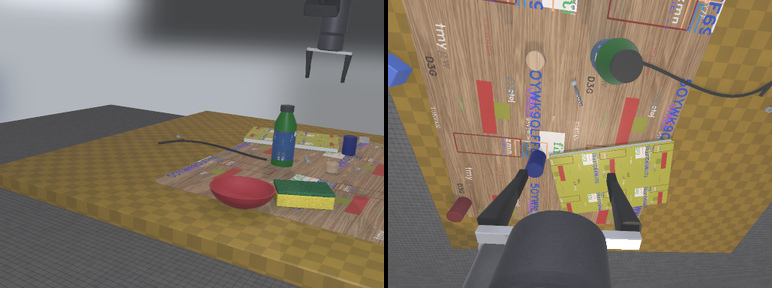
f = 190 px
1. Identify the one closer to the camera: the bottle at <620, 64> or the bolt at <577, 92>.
The bottle
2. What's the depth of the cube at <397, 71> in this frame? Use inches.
10.6 inches
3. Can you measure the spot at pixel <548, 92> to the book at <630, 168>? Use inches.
8.8 inches
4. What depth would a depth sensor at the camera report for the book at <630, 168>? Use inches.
15.4 inches
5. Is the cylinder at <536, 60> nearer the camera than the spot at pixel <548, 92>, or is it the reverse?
The cylinder at <536, 60>
